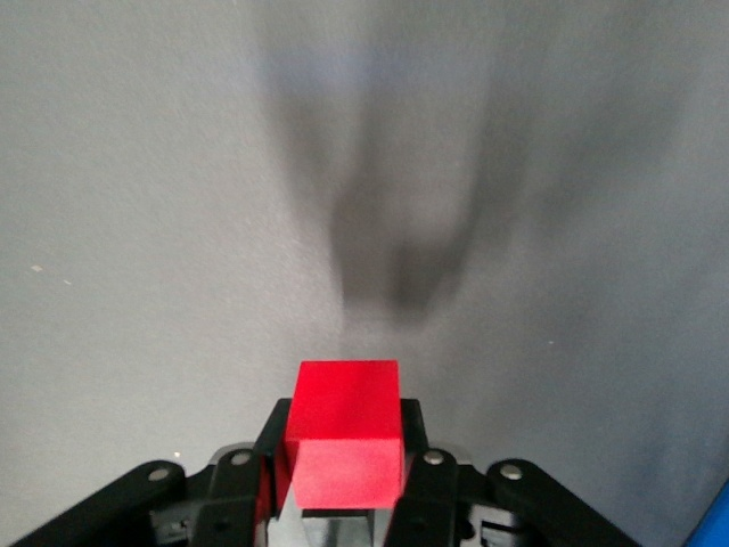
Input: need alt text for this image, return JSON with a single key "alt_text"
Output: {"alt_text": "Red block held between the black fingers of a gripper, with a shadowed grey surface behind it"}
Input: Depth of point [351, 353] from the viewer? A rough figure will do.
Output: 210 millimetres.
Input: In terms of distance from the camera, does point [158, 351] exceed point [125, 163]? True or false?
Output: True
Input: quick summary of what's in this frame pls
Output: A black gripper holds a red block in front of a plain grey surface with soft shadows on it, and a bit of something blue shows in the bottom right corner.
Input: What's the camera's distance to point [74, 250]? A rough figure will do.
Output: Looks like 185 millimetres.
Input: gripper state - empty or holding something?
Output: The gripper is holding a red block between its black fingers.
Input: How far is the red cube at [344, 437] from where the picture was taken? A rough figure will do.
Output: The red cube at [344, 437] sits about 125 millimetres away.
